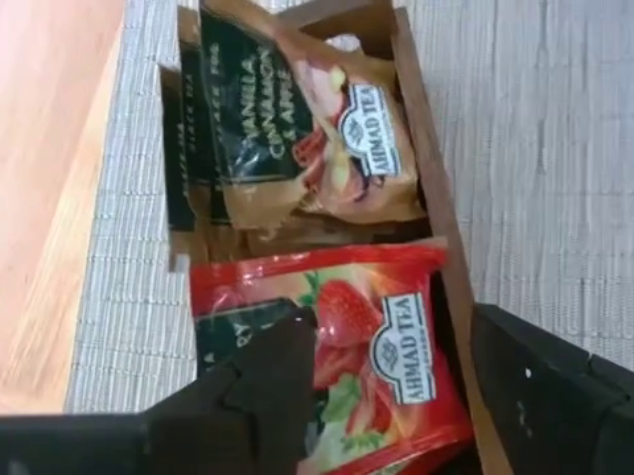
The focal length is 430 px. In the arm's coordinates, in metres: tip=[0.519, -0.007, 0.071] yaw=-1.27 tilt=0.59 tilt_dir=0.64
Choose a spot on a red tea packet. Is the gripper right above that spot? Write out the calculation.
Red tea packet: pixel (388, 426)
Where the gripper would land: (392, 316)
Offset right in the image: about -0.003 m
Offset up in the image: about -0.029 m
Image right, in the arm's axes = (cos(yaw), sin(yaw)) = (cos(-1.27), sin(-1.27)) = (0.296, -0.955)
Image up, in the arm's axes = (-sin(yaw), cos(yaw)) = (0.955, 0.296)
Move = offset right * image right + offset up * image up = -0.003 * (0.296, -0.955) + (-0.029) * (0.955, 0.296) = (-0.029, -0.006) m
Target = tip + move = (0.519, -0.007) + (-0.029, -0.006) = (0.490, -0.013) m
Distance to move = sqrt((-0.029)^2 + (-0.006)^2) = 0.030 m
Lined up (within 0.02 m)? 0.030 >= 0.02, so no
